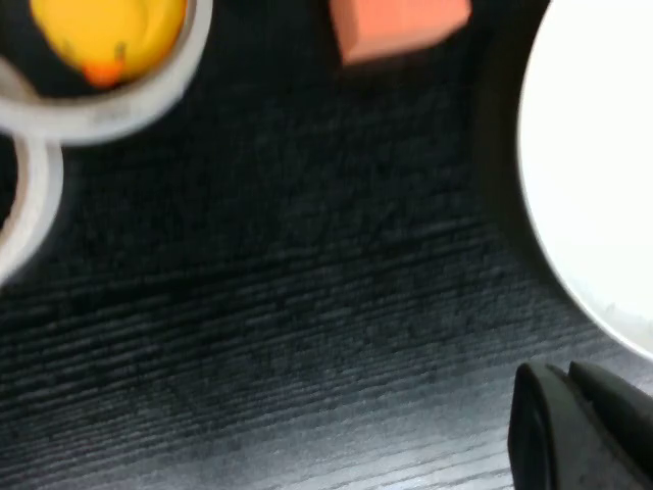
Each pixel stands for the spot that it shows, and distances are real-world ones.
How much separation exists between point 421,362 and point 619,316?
0.078 meters

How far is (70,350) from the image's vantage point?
0.222 meters

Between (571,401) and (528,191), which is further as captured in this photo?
(528,191)

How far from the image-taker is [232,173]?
22.5 centimetres

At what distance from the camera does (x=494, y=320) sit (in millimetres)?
243

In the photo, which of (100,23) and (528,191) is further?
(528,191)

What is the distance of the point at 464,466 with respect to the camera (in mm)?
245

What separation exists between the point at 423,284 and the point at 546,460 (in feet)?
0.524

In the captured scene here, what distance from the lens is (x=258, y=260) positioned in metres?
0.228

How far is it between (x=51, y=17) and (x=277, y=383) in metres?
0.142

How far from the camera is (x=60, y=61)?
0.695ft

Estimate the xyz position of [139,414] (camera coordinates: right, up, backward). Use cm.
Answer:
(-6.7, -5.7, -22.7)

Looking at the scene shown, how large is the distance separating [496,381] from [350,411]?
0.059 meters

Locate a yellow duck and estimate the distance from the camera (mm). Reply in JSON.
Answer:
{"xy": [107, 35], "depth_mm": 183}

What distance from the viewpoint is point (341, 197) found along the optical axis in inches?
9.07

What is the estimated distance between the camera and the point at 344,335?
0.771 ft

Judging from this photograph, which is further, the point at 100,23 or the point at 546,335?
the point at 546,335

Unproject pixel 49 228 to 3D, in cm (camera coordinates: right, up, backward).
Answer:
(-9.3, 1.1, -21.2)
